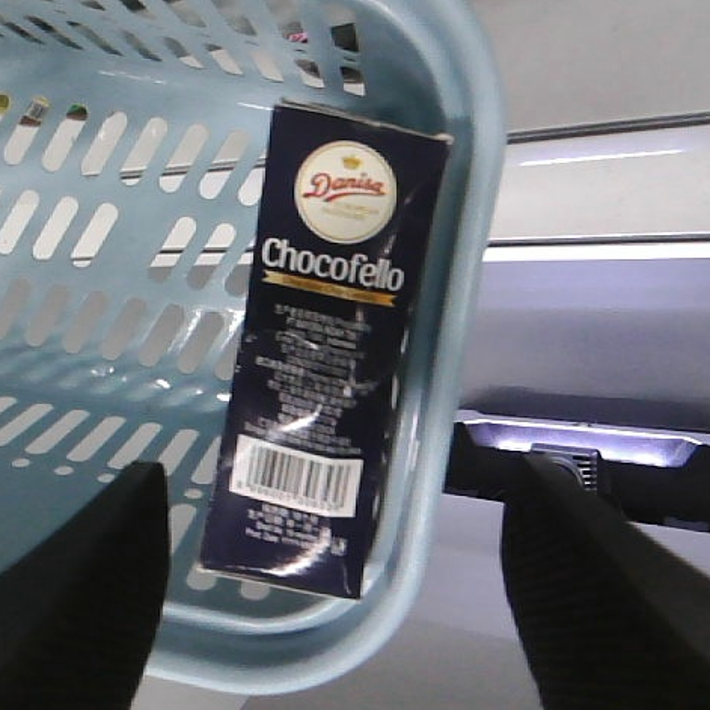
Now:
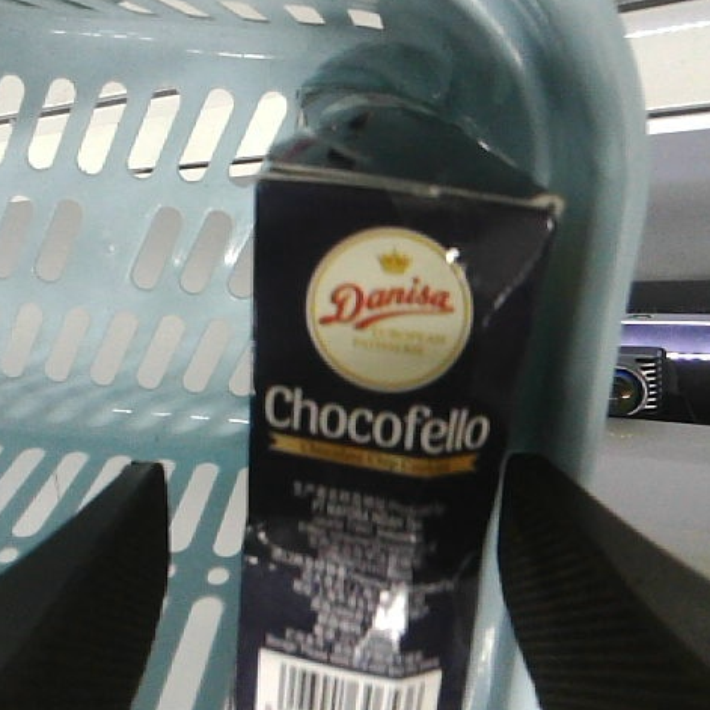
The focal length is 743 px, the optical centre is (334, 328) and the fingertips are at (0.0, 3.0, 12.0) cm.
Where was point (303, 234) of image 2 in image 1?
[297, 141]
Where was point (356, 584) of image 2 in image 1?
[310, 380]
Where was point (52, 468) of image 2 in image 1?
[58, 417]
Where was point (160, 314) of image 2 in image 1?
[167, 302]
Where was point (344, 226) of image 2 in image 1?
[323, 139]
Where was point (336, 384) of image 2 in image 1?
[309, 237]
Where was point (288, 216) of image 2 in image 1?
[289, 129]
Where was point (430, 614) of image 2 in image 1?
[357, 407]
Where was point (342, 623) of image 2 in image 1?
[298, 411]
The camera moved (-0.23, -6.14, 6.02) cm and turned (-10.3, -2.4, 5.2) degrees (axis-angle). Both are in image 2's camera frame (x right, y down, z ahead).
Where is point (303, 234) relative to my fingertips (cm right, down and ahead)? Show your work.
Match in image 1: (297, 141)
Lens distortion: small
Corrected for the turn = (297, 141) rotated by (10.3, 2.4, -5.2) degrees = (303, -6)
Shift in y = -6 − 234 = -240 px
Pixels from centre = -6 − 328 = -334 px
Depth = (focal length × move down − pixels from centre × move ahead) ÷ shift = (743 × (-6.14) − (-334) × 6.02) ÷ (-240) = (-4562.02 − (-2010.68)) ÷ (-240) = -2551.34 ÷ (-240) = 10.6 cm
Right of the camera = (x − centre x) × depth ÷ focal length = (303 − 334) × 10.6 ÷ 743 = -0.4 cm
Down from the camera = (y − centre y) × depth ÷ focal length = (234 − 328) × 10.6 ÷ 743 = -1.3 cm
Offset = (right, down, depth) − fingertips = (-0.4, -1.3, 10.6) − (0.0, 3.0, 12.0) = (-0.4, -4.3, -1.4) cm
Would the fingertips close on that exact spot? no
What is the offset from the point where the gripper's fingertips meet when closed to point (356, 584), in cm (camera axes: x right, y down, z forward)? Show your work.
Match in image 1: (310, 380)
Lens distortion: small
Corrected for the turn = (310, 380) rotated by (10.3, 2.4, -5.2) degrees = (340, 247)
Shift in y = 247 − 584 = -337 px
Pixels from centre = 247 − 328 = -81 px
Depth = (focal length × move down − pixels from centre × move ahead) ÷ shift = (743 × (-6.14) − (-81) × 6.02) ÷ (-337) = (-4562.02 − (-487.62)) ÷ (-337) = -4074.4 ÷ (-337) = 12.1 cm
Right of the camera = (x − centre x) × depth ÷ focal length = (356 − 334) × 12.1 ÷ 743 = 0.4 cm
Down from the camera = (y − centre y) × depth ÷ focal length = (584 − 328) × 12.1 ÷ 743 = 4.2 cm
Offset = (right, down, depth) − fingertips = (0.4, 4.2, 12.1) − (0.0, 3.0, 12.0) = (0.4, 1.2, 0.1) cm
Would the fingertips close on that exact spot? maybe
